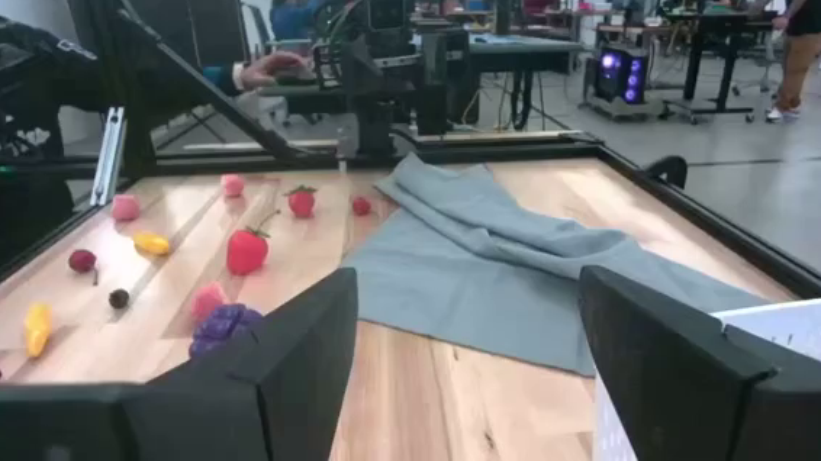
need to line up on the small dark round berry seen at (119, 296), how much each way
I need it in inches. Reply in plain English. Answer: Adjust 10.8 inches left and 6.4 inches down.
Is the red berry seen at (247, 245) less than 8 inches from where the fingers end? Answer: No.
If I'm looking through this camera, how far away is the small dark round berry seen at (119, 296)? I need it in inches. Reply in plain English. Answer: Its depth is about 15.9 inches.
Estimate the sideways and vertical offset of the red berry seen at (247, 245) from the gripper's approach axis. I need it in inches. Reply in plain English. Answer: It's 7.1 inches left and 5.6 inches down in the gripper's frame.
